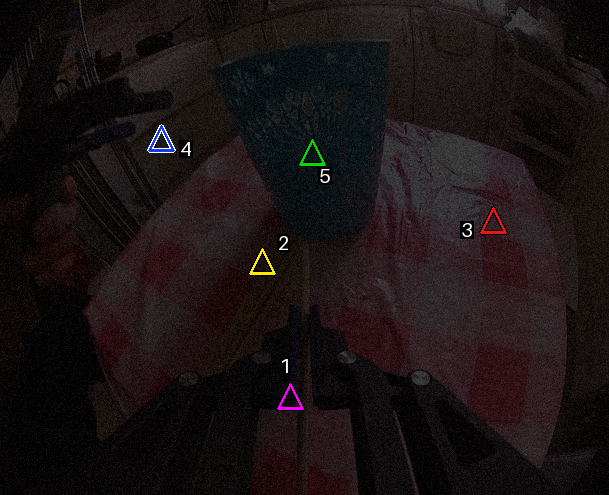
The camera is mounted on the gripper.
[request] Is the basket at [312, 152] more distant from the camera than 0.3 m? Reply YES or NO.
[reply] NO
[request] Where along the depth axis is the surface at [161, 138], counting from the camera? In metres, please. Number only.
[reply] 0.932
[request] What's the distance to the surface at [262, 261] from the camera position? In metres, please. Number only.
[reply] 0.206
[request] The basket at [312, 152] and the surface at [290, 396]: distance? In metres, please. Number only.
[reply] 0.126
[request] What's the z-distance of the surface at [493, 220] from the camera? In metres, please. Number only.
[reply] 0.185
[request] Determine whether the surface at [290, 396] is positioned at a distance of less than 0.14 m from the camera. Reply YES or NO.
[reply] YES
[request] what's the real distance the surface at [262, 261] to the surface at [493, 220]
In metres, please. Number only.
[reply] 0.241
